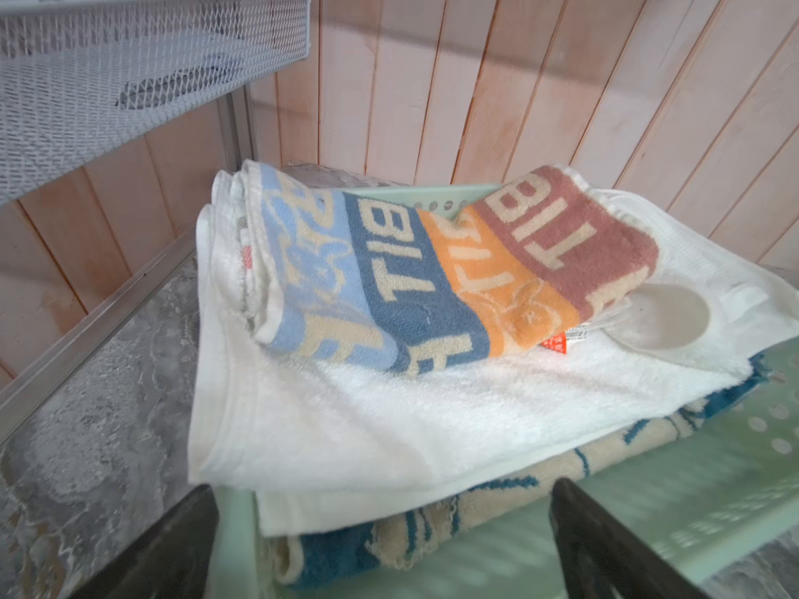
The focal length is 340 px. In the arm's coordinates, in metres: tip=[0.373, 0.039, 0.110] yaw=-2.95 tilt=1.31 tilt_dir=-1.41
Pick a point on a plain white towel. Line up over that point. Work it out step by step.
Plain white towel: pixel (350, 444)
Spot straight below the gripper: (359, 575)
Error right in the picture ≈ -0.008 m
Error up in the picture ≈ 0.027 m
Picture right, in the arm's axes = (cos(yaw), sin(yaw)) = (cos(-2.95), sin(-2.95)) = (-0.982, -0.190)
Picture up, in the arm's axes = (-sin(yaw), cos(yaw)) = (0.190, -0.982)
Move = error right · picture right + error up · picture up = -0.008 · (-0.982, -0.190) + 0.027 · (0.190, -0.982) = (0.013, -0.025) m
New position = tip + move = (0.373, 0.039) + (0.013, -0.025) = (0.386, 0.014) m
Distance to move = √(0.013² + (-0.025)²) = 0.028 m
Lined up to begin with (within 0.02 m)? 0.028 ≥ 0.02, so no
